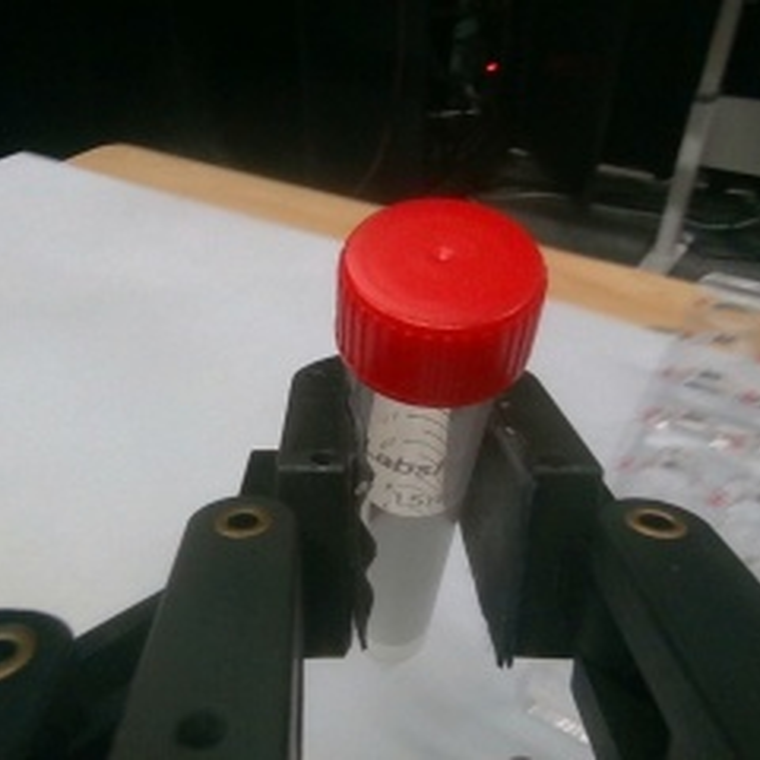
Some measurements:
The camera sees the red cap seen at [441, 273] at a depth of 5.6 centimetres.
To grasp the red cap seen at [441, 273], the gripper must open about 1.7 centimetres.
